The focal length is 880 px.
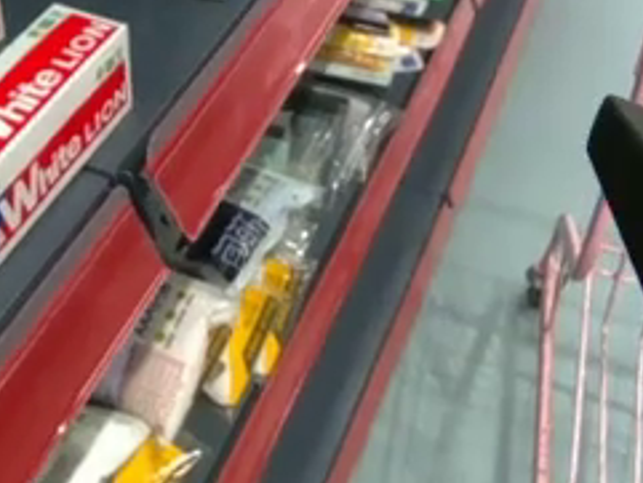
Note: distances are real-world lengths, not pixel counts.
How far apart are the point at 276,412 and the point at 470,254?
2.699 ft

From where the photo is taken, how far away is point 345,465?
1179mm

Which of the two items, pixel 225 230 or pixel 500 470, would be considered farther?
pixel 500 470

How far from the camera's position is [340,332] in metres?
1.269

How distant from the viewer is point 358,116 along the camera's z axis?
0.966 meters

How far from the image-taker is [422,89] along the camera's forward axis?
106.0cm

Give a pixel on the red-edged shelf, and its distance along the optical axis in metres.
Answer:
(252, 68), 0.408 metres

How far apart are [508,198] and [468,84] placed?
8.55 inches

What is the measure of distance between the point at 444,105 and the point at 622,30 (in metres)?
0.661

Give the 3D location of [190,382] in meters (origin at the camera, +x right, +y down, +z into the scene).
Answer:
(-0.105, 0.113, 0.715)

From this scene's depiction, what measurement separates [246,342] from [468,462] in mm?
660

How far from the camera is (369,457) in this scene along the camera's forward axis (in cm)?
129.9

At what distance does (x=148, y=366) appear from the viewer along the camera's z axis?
2.312 feet

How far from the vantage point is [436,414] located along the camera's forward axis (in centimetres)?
135.9

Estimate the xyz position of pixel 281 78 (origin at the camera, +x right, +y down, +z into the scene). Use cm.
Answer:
(-2.0, -7.9, 43.0)

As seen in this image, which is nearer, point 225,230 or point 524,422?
point 225,230

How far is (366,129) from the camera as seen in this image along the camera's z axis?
0.965 meters
